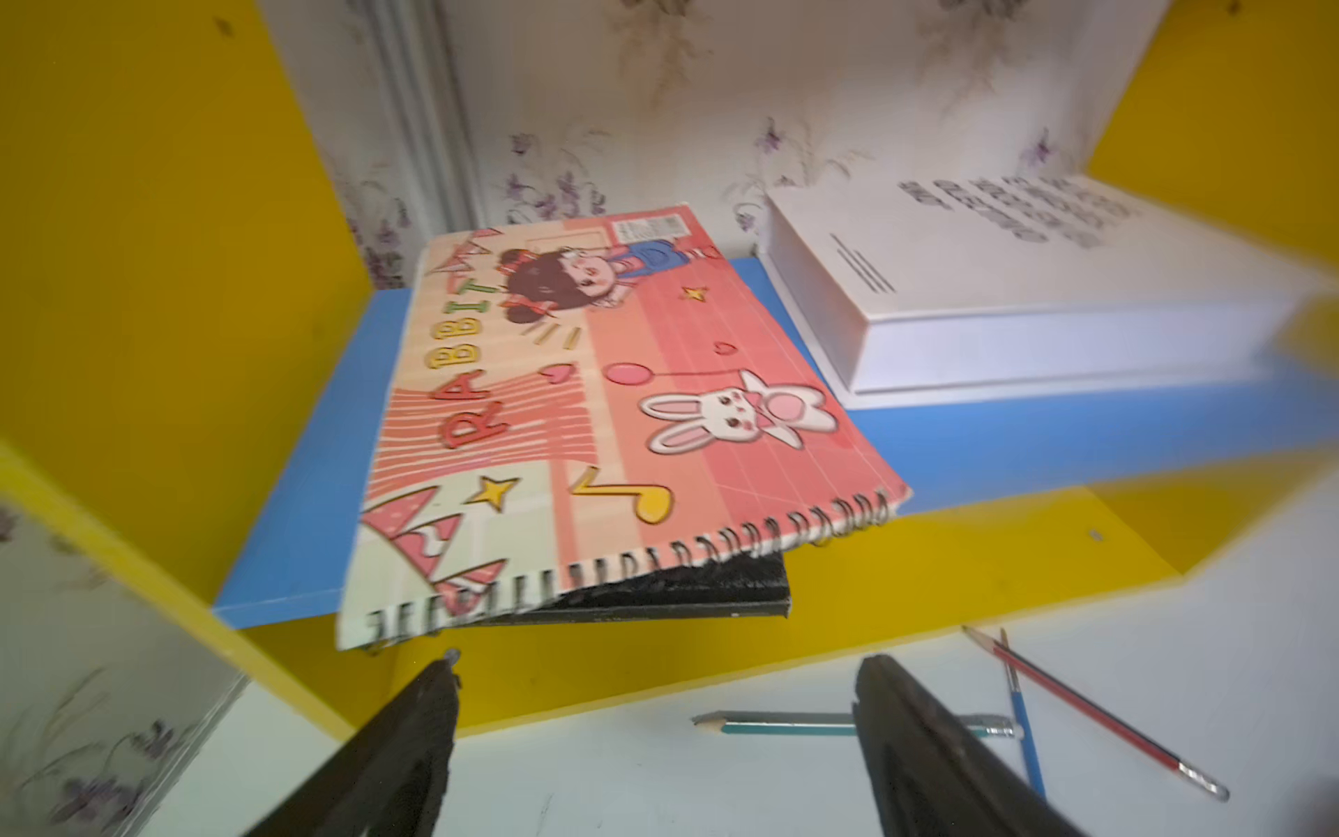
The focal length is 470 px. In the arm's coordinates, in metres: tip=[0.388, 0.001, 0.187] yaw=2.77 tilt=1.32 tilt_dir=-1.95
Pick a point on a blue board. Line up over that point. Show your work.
Blue board: at (325, 449)
Where the gripper would land: (658, 735)
Gap right in the image ≈ -0.139 m
Gap up in the image ≈ 0.101 m
Image right, in the arm's axes = (cos(yaw), sin(yaw)) = (cos(2.77), sin(2.77)) = (-0.932, 0.363)
Image up, in the arm's axes = (-sin(yaw), cos(yaw)) = (-0.363, -0.932)
Move = gap right × image right + gap up × image up = -0.139 × (-0.932, 0.363) + 0.101 × (-0.363, -0.932) = (0.093, -0.145) m
Target = tip + move = (0.388, 0.001) + (0.093, -0.145) = (0.481, -0.144) m
Length of the move = √(0.093² + (-0.145)²) = 0.172 m
Lined up already (within 0.02 m)? 0.172 ≥ 0.02, so no
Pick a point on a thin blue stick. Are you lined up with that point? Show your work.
Thin blue stick: at (1030, 754)
Where the gripper would land: (658, 735)
Gap right in the image ≈ 0.193 m
Gap up in the image ≈ 0.034 m (as if seen from straight overhead; perspective puts the point's pixel below the landing spot)
Image right, in the arm's axes = (cos(yaw), sin(yaw)) = (cos(2.77), sin(2.77)) = (-0.932, 0.363)
Image up, in the arm's axes = (-sin(yaw), cos(yaw)) = (-0.363, -0.932)
Move = gap right × image right + gap up × image up = 0.193 × (-0.932, 0.363) + 0.034 × (-0.363, -0.932) = (-0.192, 0.038) m
Target = tip + move = (0.388, 0.001) + (-0.192, 0.038) = (0.196, 0.039) m
Length of the move = √((-0.192)² + 0.038²) = 0.196 m
Lined up (within 0.02 m)? 0.196 ≥ 0.02, so no
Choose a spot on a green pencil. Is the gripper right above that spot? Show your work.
Green pencil: at (797, 722)
Where the gripper would land: (658, 735)
Gap right in the image ≈ 0.077 m
Gap up in the image ≈ 0.049 m
Image right, in the arm's axes = (cos(yaw), sin(yaw)) = (cos(2.77), sin(2.77)) = (-0.932, 0.363)
Image up, in the arm's axes = (-sin(yaw), cos(yaw)) = (-0.363, -0.932)
Move = gap right × image right + gap up × image up = 0.077 × (-0.932, 0.363) + 0.049 × (-0.363, -0.932) = (-0.090, -0.018) m
Target = tip + move = (0.388, 0.001) + (-0.090, -0.018) = (0.298, -0.017) m
Length of the move = √((-0.090)² + (-0.018)²) = 0.092 m
Lined up (within 0.02 m)? 0.092 ≥ 0.02, so no
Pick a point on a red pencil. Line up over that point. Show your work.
Red pencil: at (1089, 711)
Where the gripper would land: (658, 735)
Gap right in the image ≈ 0.234 m
Gap up in the image ≈ 0.052 m
Image right, in the arm's axes = (cos(yaw), sin(yaw)) = (cos(2.77), sin(2.77)) = (-0.932, 0.363)
Image up, in the arm's axes = (-sin(yaw), cos(yaw)) = (-0.363, -0.932)
Move = gap right × image right + gap up × image up = 0.234 × (-0.932, 0.363) + 0.052 × (-0.363, -0.932) = (-0.237, 0.036) m
Target = tip + move = (0.388, 0.001) + (-0.237, 0.036) = (0.151, 0.037) m
Length of the move = √((-0.237)² + 0.036²) = 0.240 m
Lined up already (within 0.02 m)? 0.240 ≥ 0.02, so no
